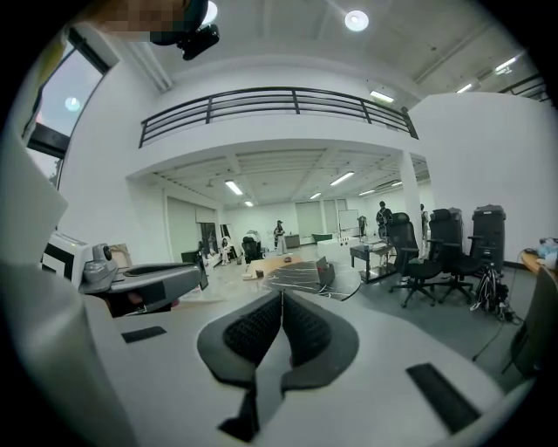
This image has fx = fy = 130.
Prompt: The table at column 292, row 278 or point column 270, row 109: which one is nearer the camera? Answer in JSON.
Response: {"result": "table at column 292, row 278"}

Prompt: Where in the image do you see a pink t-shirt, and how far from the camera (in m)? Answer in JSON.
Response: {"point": null, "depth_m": null}

